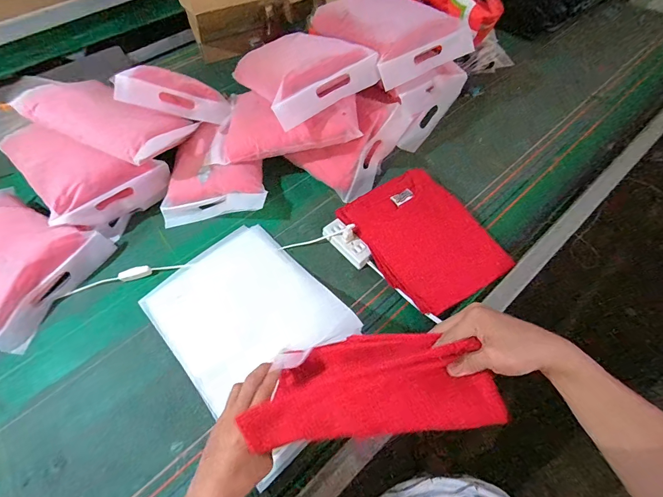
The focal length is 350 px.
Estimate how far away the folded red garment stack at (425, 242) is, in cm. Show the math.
Endpoints: (382, 184), (470, 296)
Physical size ≈ 27.4 cm
Size in pixels = √((470 - 382)² + (296 - 184)²) = 142 px
Distance from the camera = focal length × physical size / size in pixels = 350 × 27.4 / 142 = 67.5 cm
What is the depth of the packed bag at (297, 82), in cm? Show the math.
Endpoints: (270, 108), (375, 51)
Physical size ≈ 25.1 cm
Size in pixels = √((375 - 270)² + (108 - 51)²) = 119 px
Distance from the camera = focal length × physical size / size in pixels = 350 × 25.1 / 119 = 73.8 cm
